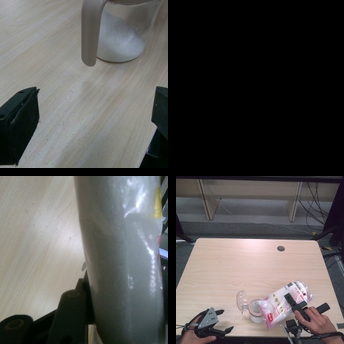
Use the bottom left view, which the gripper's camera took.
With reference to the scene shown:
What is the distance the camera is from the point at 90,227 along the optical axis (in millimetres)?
61

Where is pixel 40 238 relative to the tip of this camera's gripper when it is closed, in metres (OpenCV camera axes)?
(-0.096, -0.042, 0.154)

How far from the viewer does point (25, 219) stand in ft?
0.712

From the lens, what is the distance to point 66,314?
6.2 cm

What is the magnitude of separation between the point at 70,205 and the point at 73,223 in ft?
0.167

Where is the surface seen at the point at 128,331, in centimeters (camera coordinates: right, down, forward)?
(1.9, 3.1, 6.3)

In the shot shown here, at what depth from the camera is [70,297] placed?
0.241 ft

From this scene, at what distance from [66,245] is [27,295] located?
0.130 m

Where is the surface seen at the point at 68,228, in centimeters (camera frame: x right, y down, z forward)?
(-3.1, -6.8, 33.3)

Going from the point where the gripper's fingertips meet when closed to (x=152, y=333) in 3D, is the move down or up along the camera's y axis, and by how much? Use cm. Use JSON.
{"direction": "down", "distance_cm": 2.6}

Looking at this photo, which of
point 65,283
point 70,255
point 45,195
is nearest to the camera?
point 45,195

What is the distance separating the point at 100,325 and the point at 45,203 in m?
0.212

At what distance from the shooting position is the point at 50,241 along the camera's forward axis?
29.3cm

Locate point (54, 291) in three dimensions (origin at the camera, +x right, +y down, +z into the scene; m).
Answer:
(-0.075, 0.083, 0.412)

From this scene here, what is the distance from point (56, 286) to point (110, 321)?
1.162 feet

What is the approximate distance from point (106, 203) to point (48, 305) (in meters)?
0.406

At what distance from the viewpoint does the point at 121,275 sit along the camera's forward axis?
0.194 ft

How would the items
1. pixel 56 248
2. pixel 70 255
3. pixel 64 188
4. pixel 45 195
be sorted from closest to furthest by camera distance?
pixel 45 195 < pixel 64 188 < pixel 56 248 < pixel 70 255

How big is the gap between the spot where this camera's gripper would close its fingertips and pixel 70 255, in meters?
0.302

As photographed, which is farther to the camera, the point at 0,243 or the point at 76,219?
the point at 76,219

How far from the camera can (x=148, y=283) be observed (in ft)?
0.196

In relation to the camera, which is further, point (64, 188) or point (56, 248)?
point (56, 248)

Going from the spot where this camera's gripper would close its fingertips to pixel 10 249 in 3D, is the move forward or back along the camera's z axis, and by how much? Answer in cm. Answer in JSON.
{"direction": "forward", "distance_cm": 10.8}

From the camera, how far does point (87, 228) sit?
0.062m

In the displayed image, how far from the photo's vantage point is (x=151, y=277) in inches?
2.35

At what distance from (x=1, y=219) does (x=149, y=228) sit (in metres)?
0.178
